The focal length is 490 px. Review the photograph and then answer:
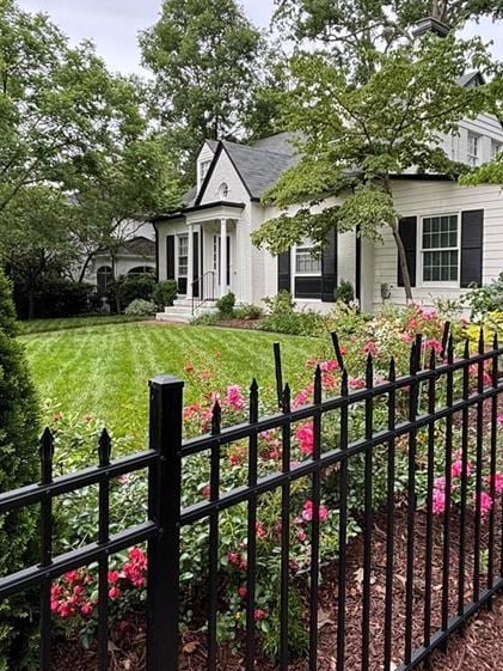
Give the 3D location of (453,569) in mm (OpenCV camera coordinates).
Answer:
(958, 1100, 2414)

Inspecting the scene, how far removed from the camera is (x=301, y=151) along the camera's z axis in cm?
1145

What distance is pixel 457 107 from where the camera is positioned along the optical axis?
10071mm

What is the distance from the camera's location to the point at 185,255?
1768 centimetres

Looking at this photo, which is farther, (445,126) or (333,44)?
(333,44)

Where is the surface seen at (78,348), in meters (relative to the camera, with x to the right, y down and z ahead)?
(-3.22, 0.22, 9.26)

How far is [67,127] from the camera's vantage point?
42.2ft

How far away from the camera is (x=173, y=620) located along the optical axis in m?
1.25

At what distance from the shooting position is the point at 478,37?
10209mm

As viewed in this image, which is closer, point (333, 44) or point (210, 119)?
point (333, 44)

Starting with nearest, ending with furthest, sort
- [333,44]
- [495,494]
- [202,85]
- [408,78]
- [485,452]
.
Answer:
[495,494] < [485,452] < [408,78] < [333,44] < [202,85]

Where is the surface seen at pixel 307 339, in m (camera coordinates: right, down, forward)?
(1.13, 0.05, 9.85)

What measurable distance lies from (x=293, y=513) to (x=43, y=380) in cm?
539

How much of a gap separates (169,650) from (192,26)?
97.0ft

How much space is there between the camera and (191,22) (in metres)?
25.2

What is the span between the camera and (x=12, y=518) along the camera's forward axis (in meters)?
1.59

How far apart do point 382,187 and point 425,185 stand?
0.98 m

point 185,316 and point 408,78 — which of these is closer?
point 408,78

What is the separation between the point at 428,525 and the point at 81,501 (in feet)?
4.63

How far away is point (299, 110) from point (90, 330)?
23.5 ft

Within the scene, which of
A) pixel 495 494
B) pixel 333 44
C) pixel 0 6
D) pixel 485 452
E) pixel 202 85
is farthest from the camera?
pixel 202 85

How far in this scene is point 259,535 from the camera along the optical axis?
1.92 metres

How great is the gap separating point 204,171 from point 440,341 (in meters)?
14.3
